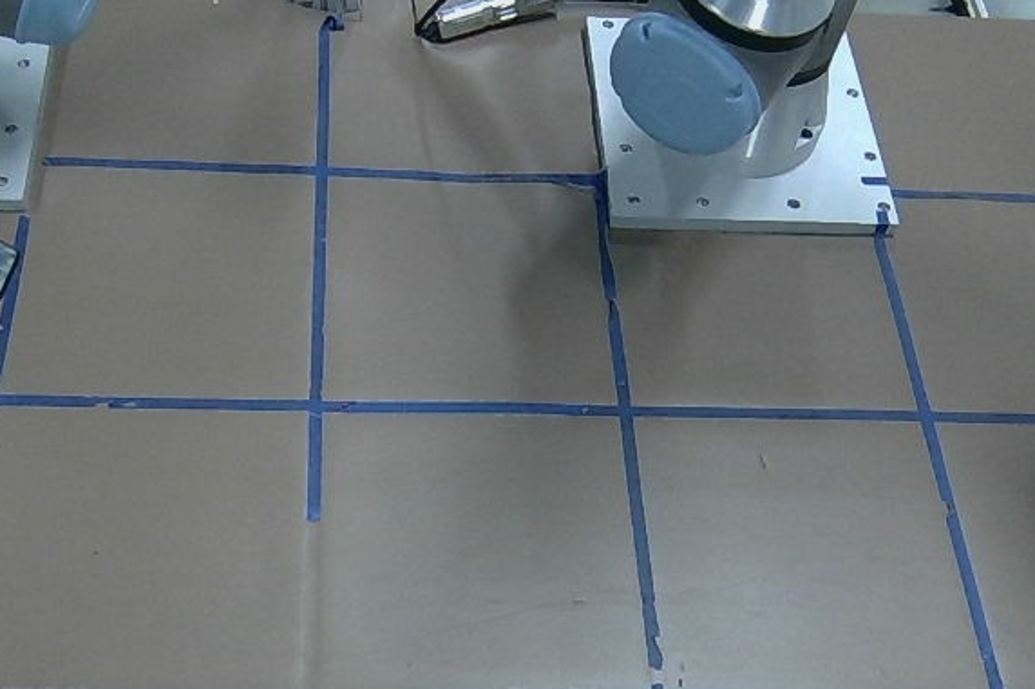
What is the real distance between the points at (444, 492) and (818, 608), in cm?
28.3
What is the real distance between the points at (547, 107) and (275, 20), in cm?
26.5
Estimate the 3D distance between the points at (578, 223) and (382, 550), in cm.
36.0
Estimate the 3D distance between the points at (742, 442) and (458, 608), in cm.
26.7
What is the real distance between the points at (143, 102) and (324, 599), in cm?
51.7
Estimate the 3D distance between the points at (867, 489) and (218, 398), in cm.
49.9
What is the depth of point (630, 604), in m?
0.899
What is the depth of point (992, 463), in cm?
97.3
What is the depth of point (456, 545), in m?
0.911
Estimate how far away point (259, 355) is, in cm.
99.1
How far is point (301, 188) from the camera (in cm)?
108.2
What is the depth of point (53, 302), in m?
1.009
